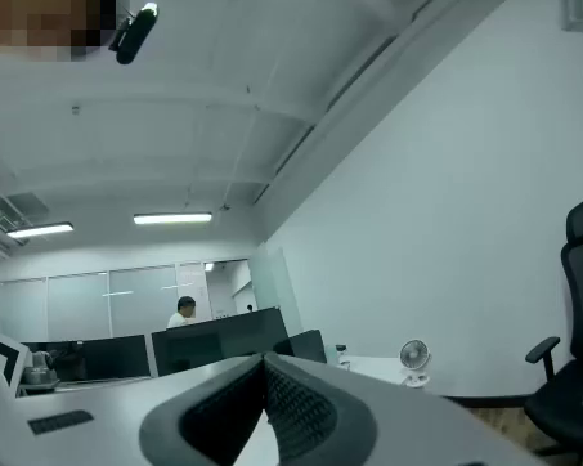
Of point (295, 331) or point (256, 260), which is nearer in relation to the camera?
point (295, 331)

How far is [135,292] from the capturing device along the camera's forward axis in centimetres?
235.5

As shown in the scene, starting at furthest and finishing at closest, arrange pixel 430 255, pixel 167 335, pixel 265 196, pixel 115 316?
1. pixel 265 196
2. pixel 115 316
3. pixel 430 255
4. pixel 167 335

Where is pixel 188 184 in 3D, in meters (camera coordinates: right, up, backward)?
(-1.750, 0.873, -3.056)

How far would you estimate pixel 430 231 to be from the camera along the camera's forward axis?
4.366ft

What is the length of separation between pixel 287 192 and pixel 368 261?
1.949 m

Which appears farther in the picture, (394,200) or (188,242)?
(188,242)

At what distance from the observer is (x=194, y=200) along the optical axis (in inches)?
135.33

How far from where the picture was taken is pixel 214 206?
141.16 inches

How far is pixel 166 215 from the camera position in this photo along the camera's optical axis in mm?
2398

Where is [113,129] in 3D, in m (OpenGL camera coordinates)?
(-2.065, 1.334, -1.665)

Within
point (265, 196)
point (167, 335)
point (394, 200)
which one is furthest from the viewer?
point (265, 196)

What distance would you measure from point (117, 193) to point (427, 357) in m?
4.121

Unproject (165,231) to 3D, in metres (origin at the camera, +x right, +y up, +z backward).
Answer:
(-2.213, 0.080, -3.011)

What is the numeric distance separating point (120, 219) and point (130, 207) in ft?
0.940

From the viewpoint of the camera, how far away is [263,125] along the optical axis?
8.330ft

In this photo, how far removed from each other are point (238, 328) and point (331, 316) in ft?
5.131

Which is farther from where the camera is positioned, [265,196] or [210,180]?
[265,196]

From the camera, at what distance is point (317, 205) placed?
95.02 inches

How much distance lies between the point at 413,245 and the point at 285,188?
2375mm

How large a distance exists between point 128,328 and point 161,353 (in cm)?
227.3

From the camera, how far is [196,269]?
9.963 feet

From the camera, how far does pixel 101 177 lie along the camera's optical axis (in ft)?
6.283
